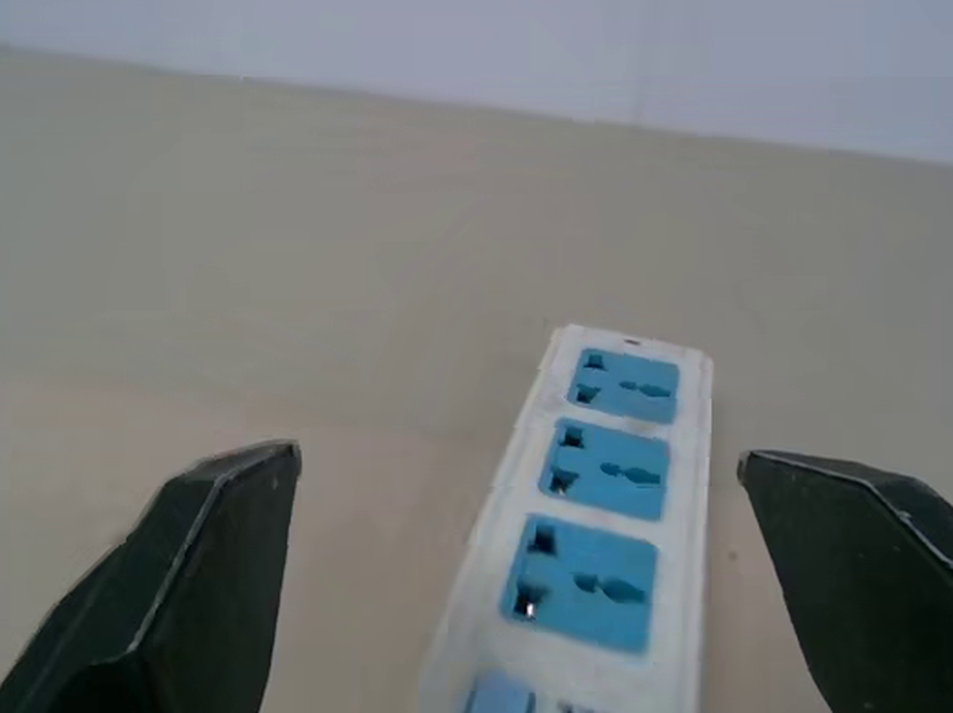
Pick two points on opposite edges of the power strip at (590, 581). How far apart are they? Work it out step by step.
Actual span ≈ 5.5 cm
Opposite edges: (471, 538), (701, 621)
Apparent span = √((701 − 471)² + (621 − 538)²) = 245 px
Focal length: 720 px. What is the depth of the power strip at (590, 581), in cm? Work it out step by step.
Depth = focal length × actual span ÷ apparent span = 720 × 5.5 ÷ 245 = 16.2 cm
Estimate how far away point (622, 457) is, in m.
0.20
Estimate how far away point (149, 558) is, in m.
0.07
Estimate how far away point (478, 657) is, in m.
0.15
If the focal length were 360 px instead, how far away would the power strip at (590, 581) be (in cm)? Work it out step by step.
Depth = focal length × actual span ÷ apparent span = 360 × 5.5 ÷ 245 = 8.1 cm
